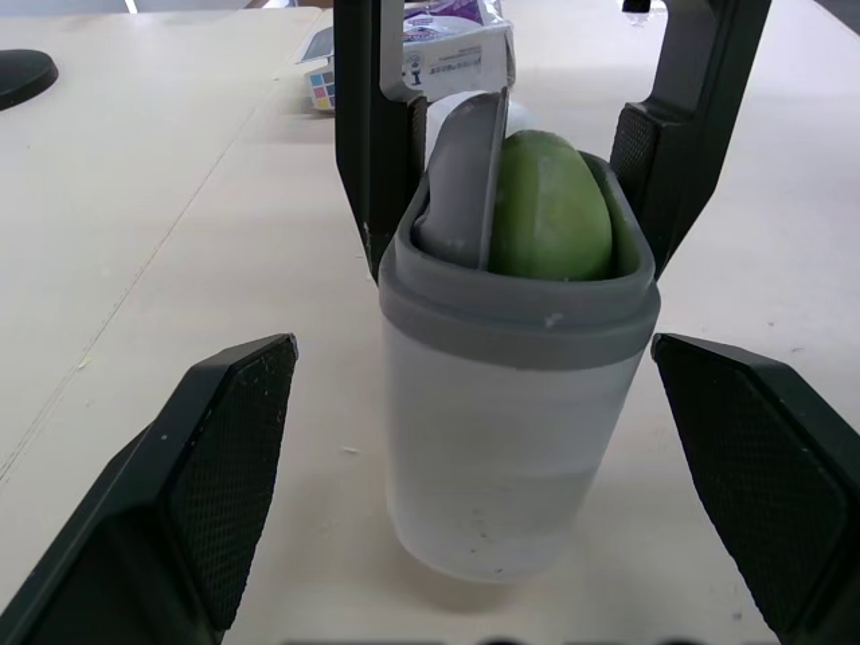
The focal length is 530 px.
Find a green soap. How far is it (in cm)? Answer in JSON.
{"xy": [551, 218], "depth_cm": 7.9}
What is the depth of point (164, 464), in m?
0.060
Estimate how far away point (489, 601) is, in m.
0.120
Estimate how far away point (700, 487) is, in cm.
9.5
